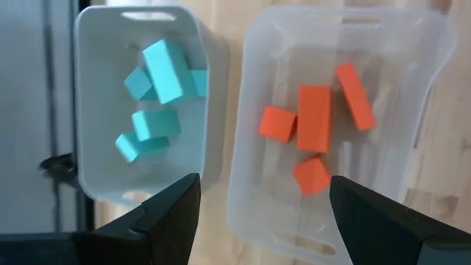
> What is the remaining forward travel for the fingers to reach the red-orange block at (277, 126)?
143mm.
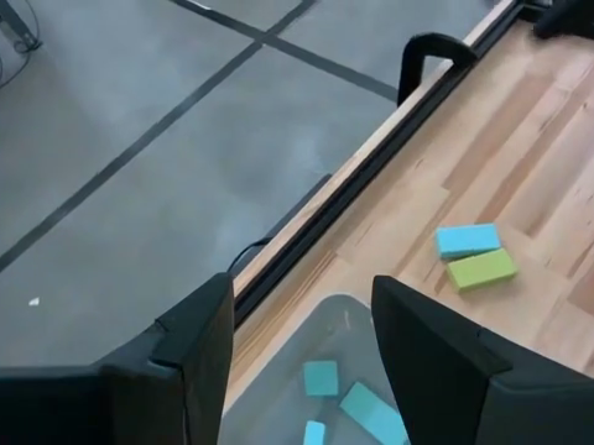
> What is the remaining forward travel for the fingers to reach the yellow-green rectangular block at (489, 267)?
273mm.
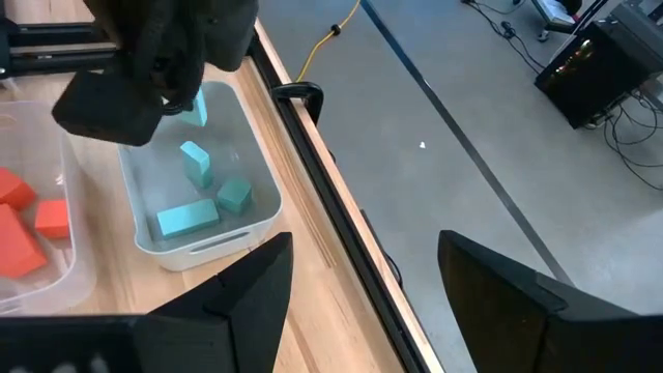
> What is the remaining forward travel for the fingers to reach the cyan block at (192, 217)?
246mm.
